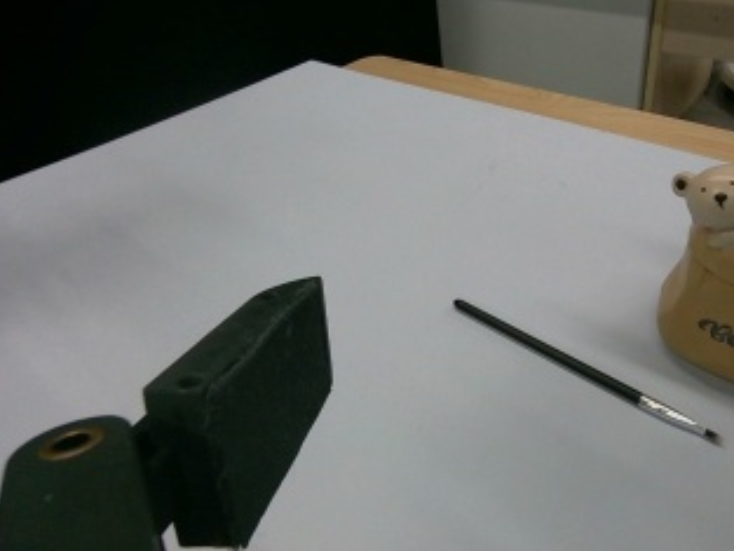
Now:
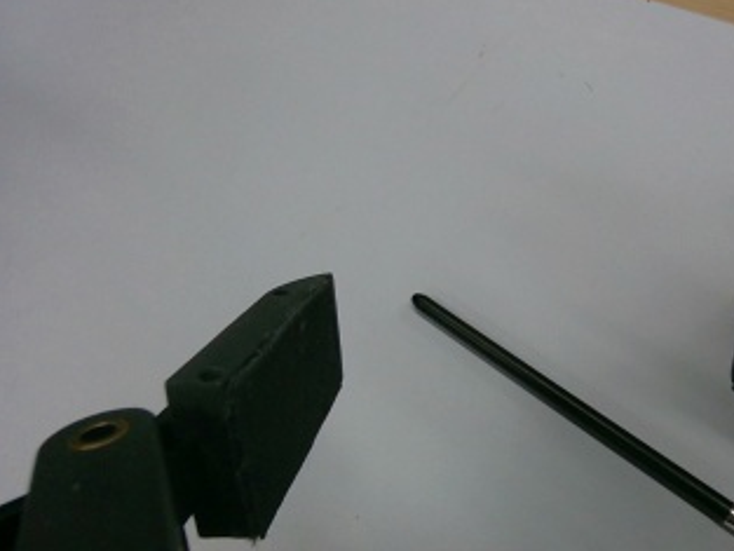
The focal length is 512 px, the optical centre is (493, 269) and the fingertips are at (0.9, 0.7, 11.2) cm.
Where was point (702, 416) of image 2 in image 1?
[634, 357]
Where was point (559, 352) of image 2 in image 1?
[549, 329]
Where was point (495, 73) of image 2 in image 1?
[502, 178]
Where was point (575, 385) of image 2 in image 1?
[561, 345]
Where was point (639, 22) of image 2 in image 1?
[598, 145]
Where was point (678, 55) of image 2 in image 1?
[623, 164]
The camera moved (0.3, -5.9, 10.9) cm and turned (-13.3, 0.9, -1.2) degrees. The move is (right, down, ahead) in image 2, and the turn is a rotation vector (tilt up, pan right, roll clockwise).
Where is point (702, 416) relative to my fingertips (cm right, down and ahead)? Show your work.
In image 1: (634, 357)
Lens distortion: small
Corrected for the turn = (634, 357) rotated by (13.3, -0.9, 1.2) degrees = (623, 240)
Parallax in y = 240 - 416 = -176 px
Pixels from centre = 240 - 269 = -29 px
Depth = (focal length · move down - pixels from centre · move ahead) / parallax = (512 · (-5.9) - (-29) · 10.9) / (-176) = (-3020.8 - (-316.1)) / (-176) = -2704.7 / (-176) = 15.4 cm
Right of the camera = (x - centre x) · depth / focal length = (702 - 493) · 15.4 / 512 = 6.3 cm
Down from the camera = (y - centre y) · depth / focal length = (416 - 269) · 15.4 / 512 = 4.4 cm
From the fingertips = (right, down, depth) - fingertips = (6.3, 4.4, 15.4) - (0.9, 0.7, 11.2) = (5.4, 3.7, 4.2) cm
Between the fingers? no
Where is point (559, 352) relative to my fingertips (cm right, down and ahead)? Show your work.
In image 1: (549, 329)
Lens distortion: small
Corrected for the turn = (549, 329) rotated by (13.3, -0.9, 1.2) degrees = (541, 211)
Parallax in y = 211 - 352 = -141 px
Pixels from centre = 211 - 269 = -58 px
Depth = (focal length · move down - pixels from centre · move ahead) / parallax = (512 · (-5.9) - (-58) · 10.9) / (-141) = (-3020.8 - (-632.2)) / (-141) = -2388.6 / (-141) = 16.9 cm
Right of the camera = (x - centre x) · depth / focal length = (559 - 493) · 16.9 / 512 = 2.2 cm
Down from the camera = (y - centre y) · depth / focal length = (352 - 269) · 16.9 / 512 = 2.7 cm
From the fingertips = (right, down, depth) - fingertips = (2.2, 2.7, 16.9) - (0.9, 0.7, 11.2) = (1.3, 2.0, 5.7) cm
Between the fingers? no
